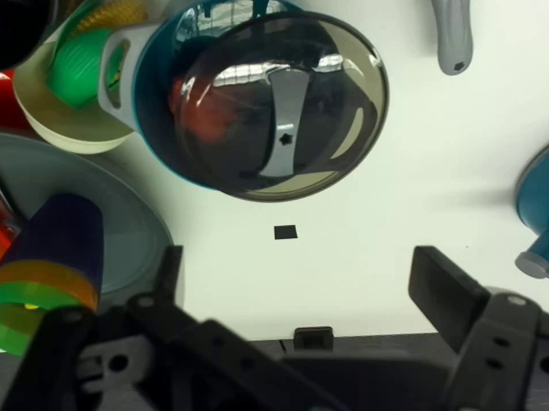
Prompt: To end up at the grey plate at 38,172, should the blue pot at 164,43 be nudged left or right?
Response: left

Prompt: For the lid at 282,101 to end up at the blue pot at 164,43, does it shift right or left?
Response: left

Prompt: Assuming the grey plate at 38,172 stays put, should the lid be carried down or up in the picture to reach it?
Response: down

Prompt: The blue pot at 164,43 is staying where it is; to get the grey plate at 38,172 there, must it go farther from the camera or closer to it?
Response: closer

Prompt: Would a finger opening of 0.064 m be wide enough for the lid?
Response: no

